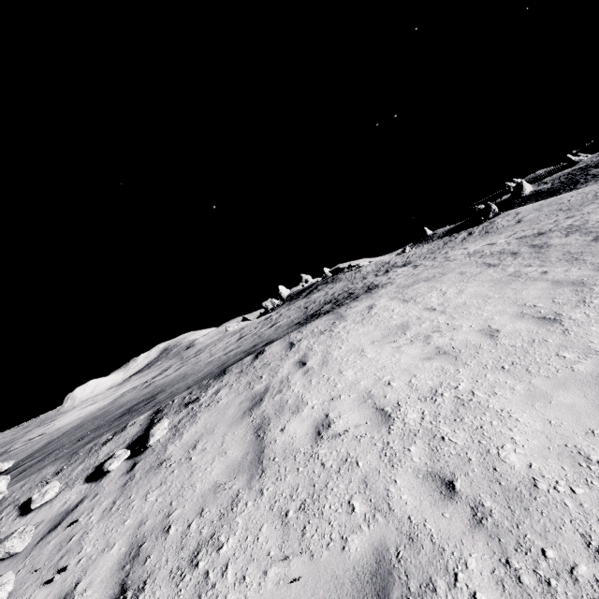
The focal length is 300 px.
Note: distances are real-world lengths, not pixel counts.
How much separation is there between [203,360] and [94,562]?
1629cm

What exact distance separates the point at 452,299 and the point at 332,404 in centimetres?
559

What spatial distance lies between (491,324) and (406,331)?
6.00ft

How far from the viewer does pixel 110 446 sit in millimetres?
7215

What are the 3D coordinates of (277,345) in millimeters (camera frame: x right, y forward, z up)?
(-663, 9031, -1397)

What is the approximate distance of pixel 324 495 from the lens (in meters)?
3.87

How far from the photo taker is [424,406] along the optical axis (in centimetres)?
470

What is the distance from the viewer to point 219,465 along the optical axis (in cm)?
512

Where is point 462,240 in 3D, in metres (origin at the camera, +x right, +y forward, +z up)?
(15.17, 27.81, 5.52)

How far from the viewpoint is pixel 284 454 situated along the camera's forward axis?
4.79 metres

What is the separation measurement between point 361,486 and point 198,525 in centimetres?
234

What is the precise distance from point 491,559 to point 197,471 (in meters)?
4.37

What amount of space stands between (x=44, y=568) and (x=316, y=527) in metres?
4.43

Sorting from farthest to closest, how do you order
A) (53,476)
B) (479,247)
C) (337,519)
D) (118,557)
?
1. (479,247)
2. (53,476)
3. (118,557)
4. (337,519)

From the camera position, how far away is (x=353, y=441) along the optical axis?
14.8ft

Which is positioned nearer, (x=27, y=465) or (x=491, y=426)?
(x=491, y=426)

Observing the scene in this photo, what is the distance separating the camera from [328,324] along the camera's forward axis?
9.54m

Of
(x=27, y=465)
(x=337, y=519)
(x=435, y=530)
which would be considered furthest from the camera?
(x=27, y=465)

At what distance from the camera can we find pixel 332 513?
3605 mm

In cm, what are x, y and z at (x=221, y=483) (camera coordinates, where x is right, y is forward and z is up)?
(-123, 472, -290)

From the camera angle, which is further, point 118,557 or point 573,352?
point 573,352

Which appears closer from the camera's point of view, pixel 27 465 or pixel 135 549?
pixel 135 549

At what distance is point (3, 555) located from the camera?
493 cm
